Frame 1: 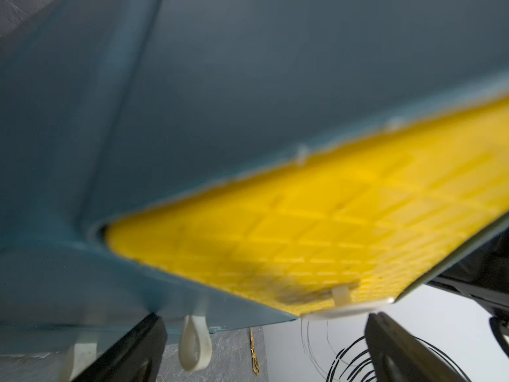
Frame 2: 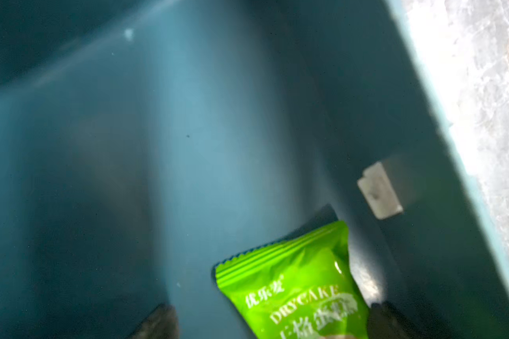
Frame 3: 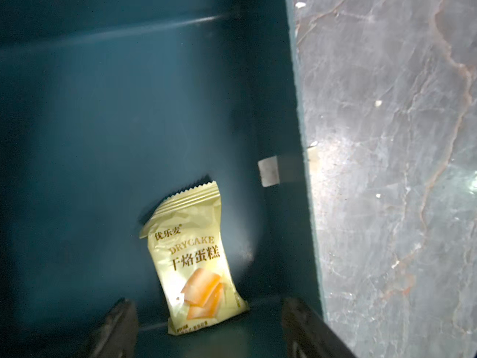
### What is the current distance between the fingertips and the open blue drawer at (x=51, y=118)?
From the fingertips, the distance to the open blue drawer at (x=51, y=118) comes to 13 cm.

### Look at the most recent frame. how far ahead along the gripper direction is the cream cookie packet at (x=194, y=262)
Moving straight along its axis, the tool tip reaches the level of the cream cookie packet at (x=194, y=262) after 5 cm.

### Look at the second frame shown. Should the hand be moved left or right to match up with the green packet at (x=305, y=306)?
Aligning the TCP with the green packet at (x=305, y=306) requires a shift to the right.

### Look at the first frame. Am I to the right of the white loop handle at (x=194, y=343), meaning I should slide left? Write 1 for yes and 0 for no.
1

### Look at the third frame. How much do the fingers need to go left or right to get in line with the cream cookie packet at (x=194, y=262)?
I need to move sideways to line up with the cream cookie packet at (x=194, y=262), and the move is 1 cm to the left.

